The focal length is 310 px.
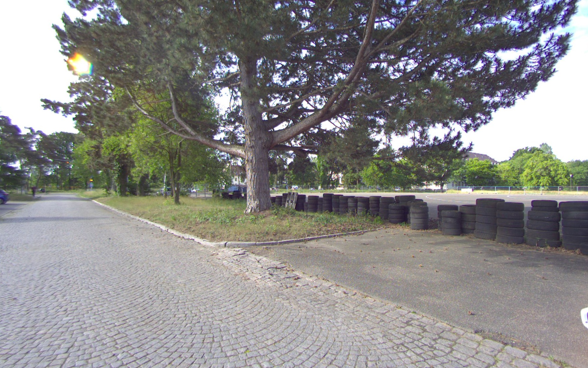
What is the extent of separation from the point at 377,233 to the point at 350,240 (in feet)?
5.84

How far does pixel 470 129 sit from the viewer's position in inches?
463

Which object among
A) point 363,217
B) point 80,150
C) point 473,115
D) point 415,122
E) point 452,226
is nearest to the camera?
point 415,122

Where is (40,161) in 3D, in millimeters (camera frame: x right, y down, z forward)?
(-64608, -5537, 79513)

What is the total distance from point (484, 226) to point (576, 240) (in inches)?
85.1

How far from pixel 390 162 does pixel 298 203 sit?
6.84 metres

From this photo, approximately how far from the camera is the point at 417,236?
9.04 meters

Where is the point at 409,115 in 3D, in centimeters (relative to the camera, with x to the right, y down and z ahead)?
(243, -138, 647)

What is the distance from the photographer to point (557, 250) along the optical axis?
719cm

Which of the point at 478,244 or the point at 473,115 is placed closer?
the point at 478,244

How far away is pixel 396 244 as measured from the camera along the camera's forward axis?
314 inches

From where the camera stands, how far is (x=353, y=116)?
9.02m

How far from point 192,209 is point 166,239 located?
7.05 meters

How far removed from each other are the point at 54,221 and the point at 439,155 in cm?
1655

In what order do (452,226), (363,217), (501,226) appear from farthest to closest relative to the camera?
(363,217)
(452,226)
(501,226)

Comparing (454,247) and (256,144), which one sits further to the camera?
(256,144)

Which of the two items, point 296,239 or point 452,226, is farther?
point 452,226

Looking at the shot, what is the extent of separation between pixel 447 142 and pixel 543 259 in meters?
8.64

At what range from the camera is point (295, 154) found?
16.5 meters

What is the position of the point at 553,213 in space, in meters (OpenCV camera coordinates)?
(6.68, 0.73, 7.91)

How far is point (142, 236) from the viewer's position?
9682 millimetres

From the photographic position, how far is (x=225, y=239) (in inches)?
327

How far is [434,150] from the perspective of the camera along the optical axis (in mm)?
12767
